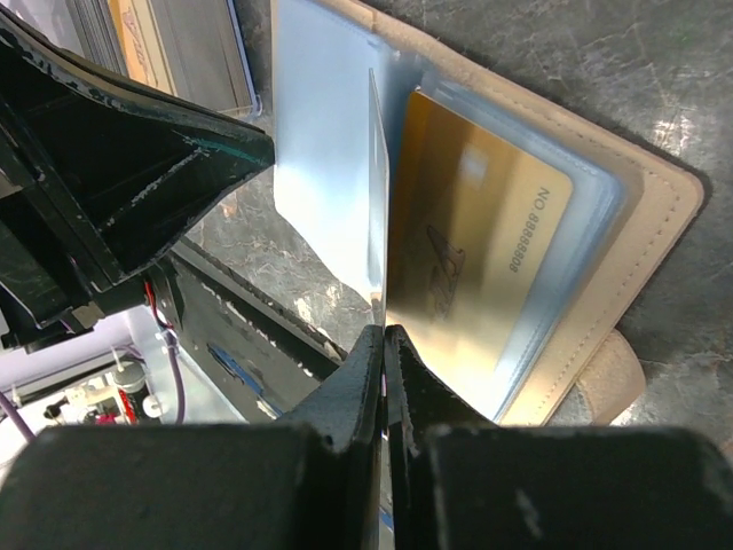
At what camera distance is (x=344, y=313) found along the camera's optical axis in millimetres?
229

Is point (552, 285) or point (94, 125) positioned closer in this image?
point (552, 285)

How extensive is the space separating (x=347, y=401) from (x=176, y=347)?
52.8 cm

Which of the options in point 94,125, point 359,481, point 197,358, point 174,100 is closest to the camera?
point 359,481

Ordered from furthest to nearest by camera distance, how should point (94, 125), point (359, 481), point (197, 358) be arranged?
point (197, 358) > point (94, 125) > point (359, 481)

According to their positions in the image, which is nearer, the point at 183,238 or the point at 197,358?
the point at 183,238

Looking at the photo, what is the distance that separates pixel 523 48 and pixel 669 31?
0.033 meters

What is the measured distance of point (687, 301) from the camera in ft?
0.337

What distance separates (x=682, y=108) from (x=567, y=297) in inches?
1.88

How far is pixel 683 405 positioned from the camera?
11.1cm

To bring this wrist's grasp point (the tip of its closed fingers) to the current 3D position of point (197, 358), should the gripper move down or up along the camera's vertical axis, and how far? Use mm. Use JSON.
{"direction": "down", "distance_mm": 63}

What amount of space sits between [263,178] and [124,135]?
0.306ft

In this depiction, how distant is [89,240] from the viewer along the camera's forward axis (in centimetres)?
16.1

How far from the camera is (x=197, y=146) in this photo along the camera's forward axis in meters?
0.181

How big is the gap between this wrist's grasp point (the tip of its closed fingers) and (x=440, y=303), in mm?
20

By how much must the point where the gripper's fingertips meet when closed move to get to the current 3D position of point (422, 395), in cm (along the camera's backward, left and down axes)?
(6.0, -0.4, 0.4)

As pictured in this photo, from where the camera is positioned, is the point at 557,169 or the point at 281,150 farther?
the point at 281,150

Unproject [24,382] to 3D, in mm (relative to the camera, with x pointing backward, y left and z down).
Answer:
(-788, 531, 167)

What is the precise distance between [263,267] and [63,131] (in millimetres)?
150

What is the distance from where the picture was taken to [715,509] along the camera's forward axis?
0.029 meters

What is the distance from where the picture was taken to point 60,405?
128.8 cm

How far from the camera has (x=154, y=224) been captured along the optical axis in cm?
18.6

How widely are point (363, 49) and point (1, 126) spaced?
9.6 centimetres

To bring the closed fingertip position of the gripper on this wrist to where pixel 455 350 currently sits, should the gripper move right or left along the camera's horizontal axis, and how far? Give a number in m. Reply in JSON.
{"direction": "right", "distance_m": 0.022}

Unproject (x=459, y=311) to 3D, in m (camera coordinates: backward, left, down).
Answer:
(-0.148, -0.028, 0.011)

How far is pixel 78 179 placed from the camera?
159mm

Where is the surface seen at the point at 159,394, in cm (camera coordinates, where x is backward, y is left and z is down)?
(-83.2, 34.2, 19.9)
